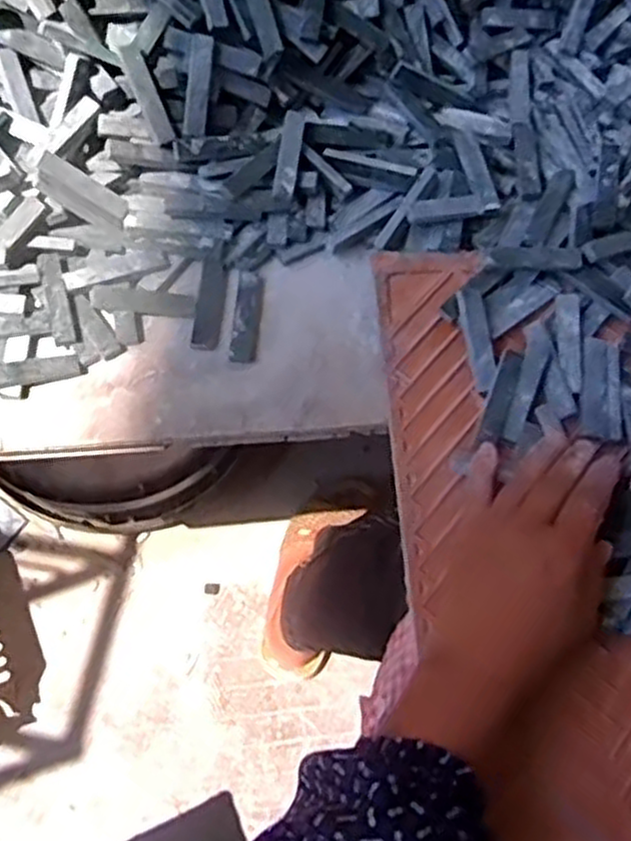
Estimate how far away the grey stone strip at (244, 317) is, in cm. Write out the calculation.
Edge pixels: (252, 272), (241, 364)
True span ≈ 6.0 cm
Apparent span = √((252 - 241)² + (364 - 272)²) = 93 px
Focal length ≈ 790 px
Depth = focal length · true span / apparent span = 790 · 6.0 / 93 = 51.0 cm
